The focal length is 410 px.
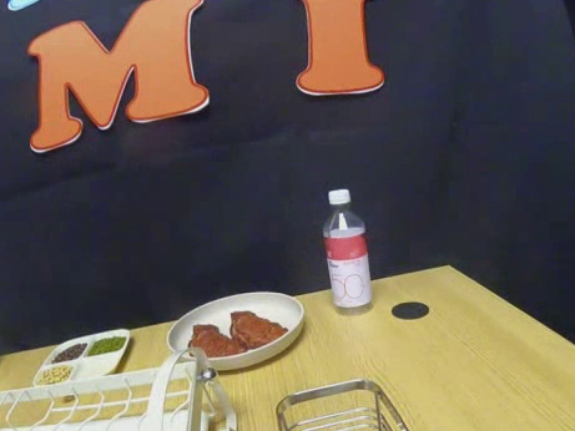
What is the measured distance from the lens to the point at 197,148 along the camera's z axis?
670mm

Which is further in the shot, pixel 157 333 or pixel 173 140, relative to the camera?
pixel 173 140

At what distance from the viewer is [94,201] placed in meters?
0.668

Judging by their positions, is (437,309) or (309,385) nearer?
(309,385)

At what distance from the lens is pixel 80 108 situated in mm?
641

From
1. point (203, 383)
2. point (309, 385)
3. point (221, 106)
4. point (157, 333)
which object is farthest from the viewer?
point (221, 106)

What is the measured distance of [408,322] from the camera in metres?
0.485

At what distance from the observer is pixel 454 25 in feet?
2.167

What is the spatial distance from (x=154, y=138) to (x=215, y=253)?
0.825 ft

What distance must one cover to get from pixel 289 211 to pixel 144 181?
25.8 centimetres

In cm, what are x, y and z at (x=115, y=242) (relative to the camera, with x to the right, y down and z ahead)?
(-30.5, 3.8, 68.1)

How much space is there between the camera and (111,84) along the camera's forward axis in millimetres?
639

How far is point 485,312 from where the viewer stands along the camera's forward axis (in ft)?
1.541

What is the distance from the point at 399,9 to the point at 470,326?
646 millimetres

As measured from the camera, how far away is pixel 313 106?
673 mm

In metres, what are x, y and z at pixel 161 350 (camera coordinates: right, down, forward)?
(-0.184, 0.205, 0.526)

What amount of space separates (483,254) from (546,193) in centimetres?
19.1

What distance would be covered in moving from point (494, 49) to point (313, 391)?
0.753 metres

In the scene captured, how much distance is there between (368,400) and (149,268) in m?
0.491

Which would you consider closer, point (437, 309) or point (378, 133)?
point (437, 309)

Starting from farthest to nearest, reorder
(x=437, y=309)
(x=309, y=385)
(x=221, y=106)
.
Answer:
(x=221, y=106) → (x=437, y=309) → (x=309, y=385)

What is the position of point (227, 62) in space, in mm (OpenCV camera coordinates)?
(-110, -304, 653)

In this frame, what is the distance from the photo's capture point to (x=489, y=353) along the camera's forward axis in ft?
1.209
